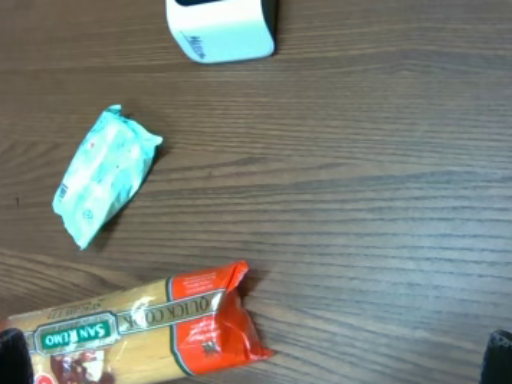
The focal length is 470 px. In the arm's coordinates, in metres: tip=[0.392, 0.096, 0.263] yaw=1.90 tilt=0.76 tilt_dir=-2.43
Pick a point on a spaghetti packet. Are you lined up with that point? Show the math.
Spaghetti packet: pixel (163, 331)
Going straight down, the gripper lands at: (380, 324)
Offset right in the picture ≈ -0.158 m
Offset up in the picture ≈ -0.005 m
Picture right, in the arm's axes = (cos(yaw), sin(yaw)) = (cos(1.90), sin(1.90)) = (-0.323, 0.946)
Picture up, in the arm's axes = (-sin(yaw), cos(yaw)) = (-0.946, -0.323)
Move = offset right × picture right + offset up × picture up = -0.158 × (-0.323, 0.946) + (-0.005) × (-0.946, -0.323) = (0.056, -0.148) m
Target = tip + move = (0.392, 0.096) + (0.056, -0.148) = (0.448, -0.052) m
Distance to move = √(0.056² + (-0.148)²) = 0.158 m
Lined up (within 0.02 m)? 0.158 ≥ 0.02, so no
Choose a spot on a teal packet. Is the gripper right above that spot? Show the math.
Teal packet: pixel (111, 160)
Going straight down, the gripper lands at: (380, 324)
Offset right in the picture ≈ -0.233 m
Offset up in the picture ≈ 0.146 m
Picture right, in the arm's axes = (cos(yaw), sin(yaw)) = (cos(1.90), sin(1.90)) = (-0.323, 0.946)
Picture up, in the arm's axes = (-sin(yaw), cos(yaw)) = (-0.946, -0.323)
Move = offset right × picture right + offset up × picture up = -0.233 × (-0.323, 0.946) + 0.146 × (-0.946, -0.323) = (-0.063, -0.268) m
Target = tip + move = (0.392, 0.096) + (-0.063, -0.268) = (0.329, -0.172) m
Distance to move = √((-0.063)² + (-0.268)²) = 0.275 m
Lined up (within 0.02 m)? 0.275 ≥ 0.02, so no
